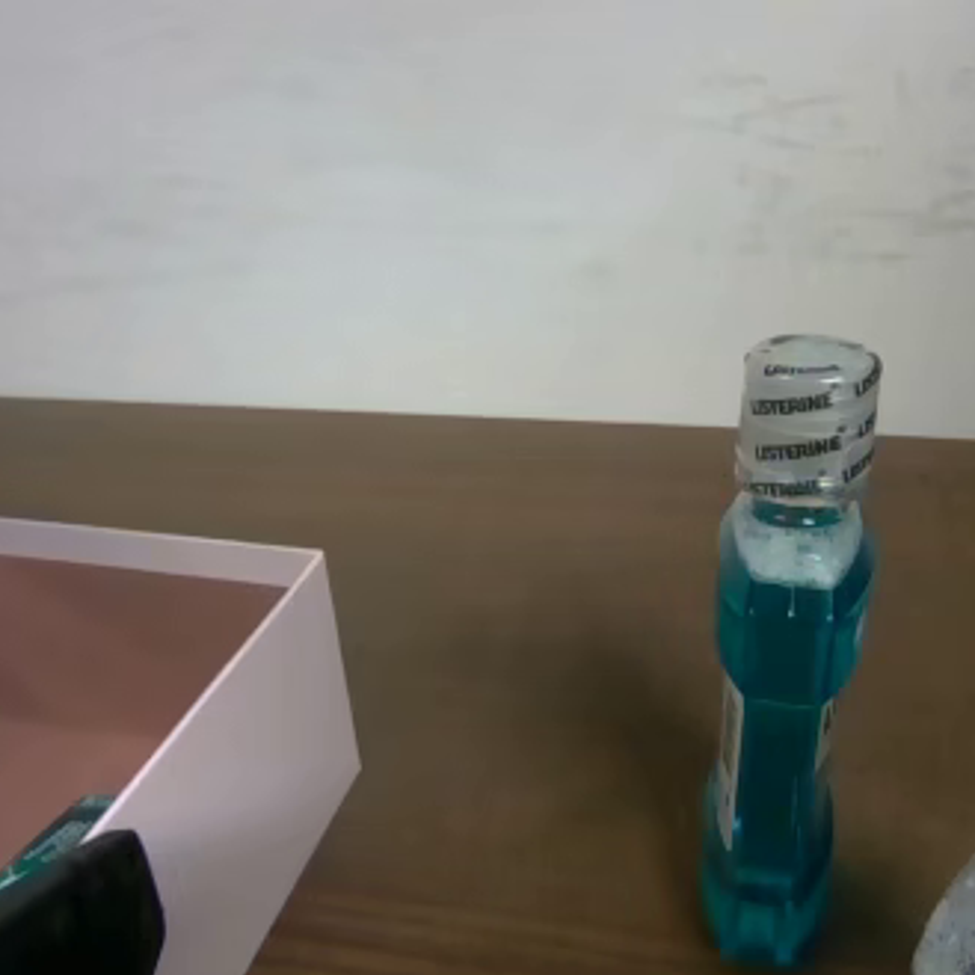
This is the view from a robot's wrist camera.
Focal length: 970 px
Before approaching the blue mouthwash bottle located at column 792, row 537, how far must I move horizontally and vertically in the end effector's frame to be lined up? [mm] 39 to the right, 20 down
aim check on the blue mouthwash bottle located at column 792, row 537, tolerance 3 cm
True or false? False.
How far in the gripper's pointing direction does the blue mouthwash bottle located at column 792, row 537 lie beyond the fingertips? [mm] 125
